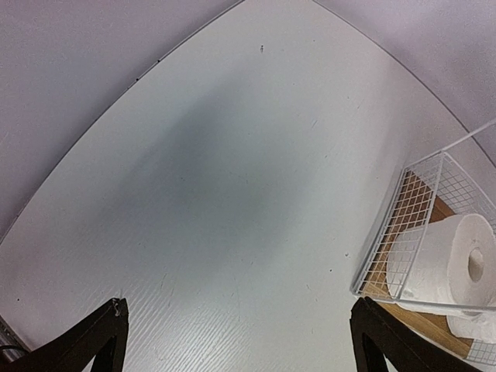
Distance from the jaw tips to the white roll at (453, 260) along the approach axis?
7.4 centimetres.
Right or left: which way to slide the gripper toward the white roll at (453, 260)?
Right.
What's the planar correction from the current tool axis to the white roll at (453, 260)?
Right 20.1 centimetres and down 5.8 centimetres.
